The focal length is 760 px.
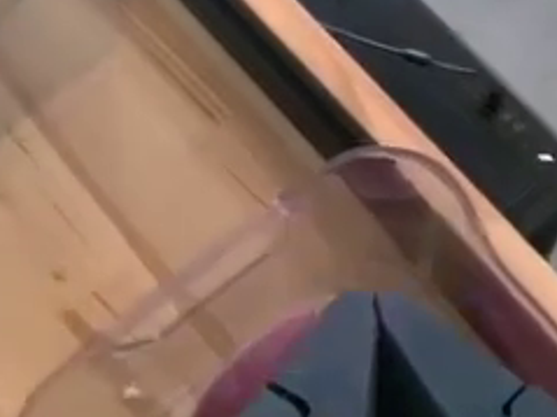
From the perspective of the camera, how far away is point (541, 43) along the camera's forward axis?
1300 millimetres

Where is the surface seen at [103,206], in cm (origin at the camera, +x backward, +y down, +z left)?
(-36.6, -0.1, 8.3)

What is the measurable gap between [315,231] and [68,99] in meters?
0.142

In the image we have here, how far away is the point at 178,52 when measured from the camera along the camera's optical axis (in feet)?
1.266

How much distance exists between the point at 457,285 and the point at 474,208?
0.036m

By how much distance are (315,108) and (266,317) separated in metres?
0.102

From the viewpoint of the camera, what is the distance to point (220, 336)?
345mm

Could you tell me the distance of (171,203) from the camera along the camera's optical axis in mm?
364

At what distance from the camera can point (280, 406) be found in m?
0.070

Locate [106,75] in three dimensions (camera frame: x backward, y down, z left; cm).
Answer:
(-38.5, -6.7, 8.7)

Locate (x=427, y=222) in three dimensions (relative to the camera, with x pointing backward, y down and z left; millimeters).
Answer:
(-343, 6, -68)

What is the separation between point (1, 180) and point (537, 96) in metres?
1.082

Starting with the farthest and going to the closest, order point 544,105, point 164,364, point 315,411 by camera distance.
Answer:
1. point 544,105
2. point 164,364
3. point 315,411

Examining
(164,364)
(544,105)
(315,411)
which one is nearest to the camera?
(315,411)

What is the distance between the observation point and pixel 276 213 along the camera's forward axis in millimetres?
360

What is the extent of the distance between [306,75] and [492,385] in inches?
11.83

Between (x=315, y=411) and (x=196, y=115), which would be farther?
(x=196, y=115)

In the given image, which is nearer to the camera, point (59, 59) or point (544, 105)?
point (59, 59)

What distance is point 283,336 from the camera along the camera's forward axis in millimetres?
305

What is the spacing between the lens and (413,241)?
348 mm

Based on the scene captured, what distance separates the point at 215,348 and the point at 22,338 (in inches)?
3.51

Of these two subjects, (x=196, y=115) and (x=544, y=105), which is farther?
(x=544, y=105)

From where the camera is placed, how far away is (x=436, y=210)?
1.119 feet
